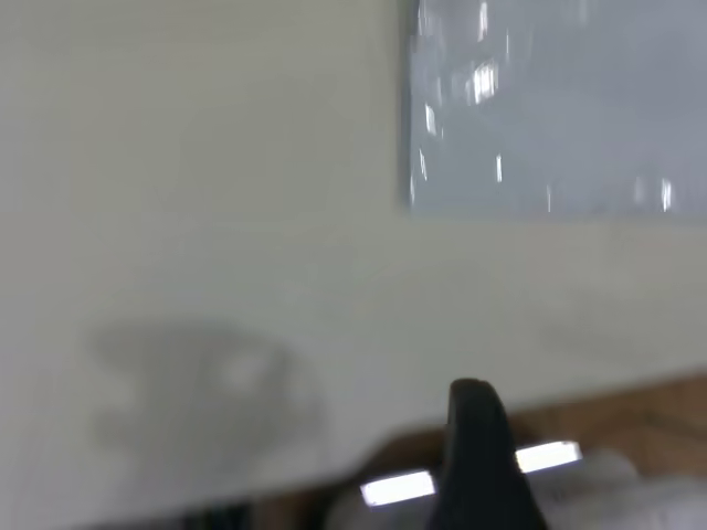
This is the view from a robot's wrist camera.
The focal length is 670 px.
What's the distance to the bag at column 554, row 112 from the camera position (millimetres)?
593
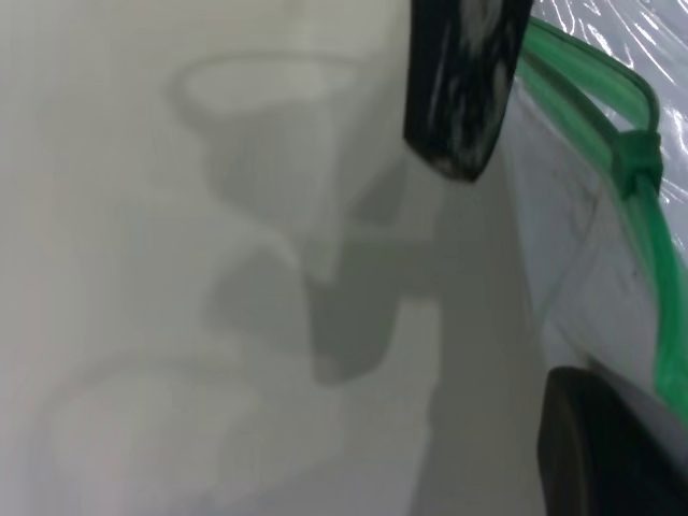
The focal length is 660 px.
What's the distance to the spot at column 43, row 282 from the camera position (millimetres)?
198
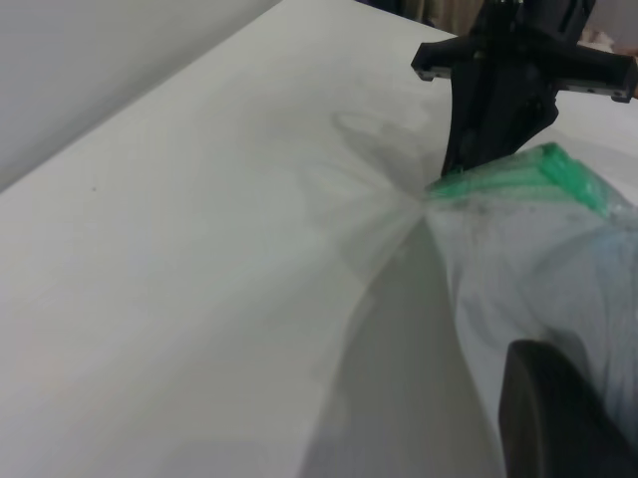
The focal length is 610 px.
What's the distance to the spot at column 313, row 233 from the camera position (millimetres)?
342
